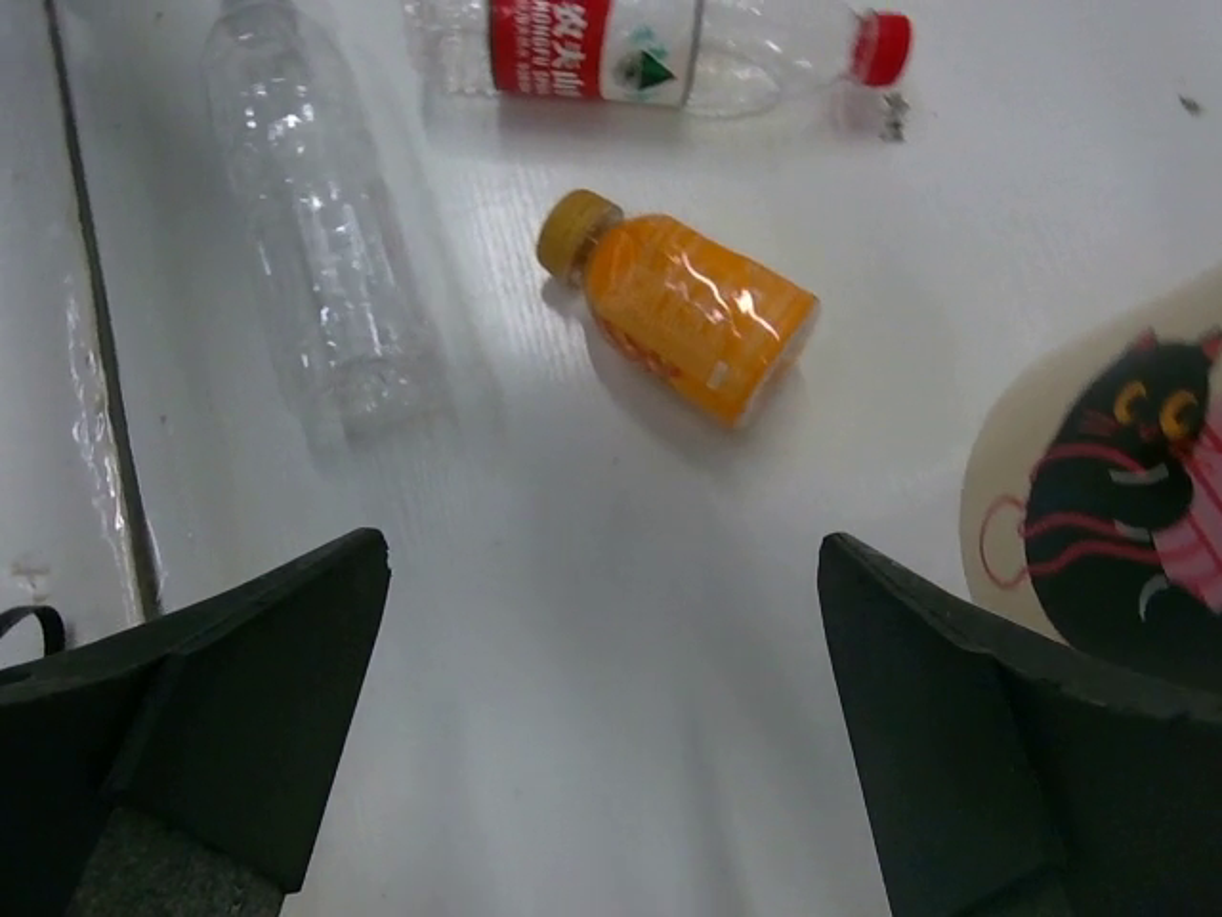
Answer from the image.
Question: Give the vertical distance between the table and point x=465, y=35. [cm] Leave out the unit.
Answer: 3.6

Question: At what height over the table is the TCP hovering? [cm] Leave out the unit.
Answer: 17.3

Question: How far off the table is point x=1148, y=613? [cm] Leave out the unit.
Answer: 9.7

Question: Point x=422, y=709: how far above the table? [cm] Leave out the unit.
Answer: 0.0

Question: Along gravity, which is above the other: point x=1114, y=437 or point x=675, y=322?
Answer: point x=1114, y=437

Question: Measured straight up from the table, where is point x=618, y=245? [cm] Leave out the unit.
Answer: 4.6

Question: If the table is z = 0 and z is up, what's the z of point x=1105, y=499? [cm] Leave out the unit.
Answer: 9.1

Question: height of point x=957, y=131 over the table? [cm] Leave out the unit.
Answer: 0.0

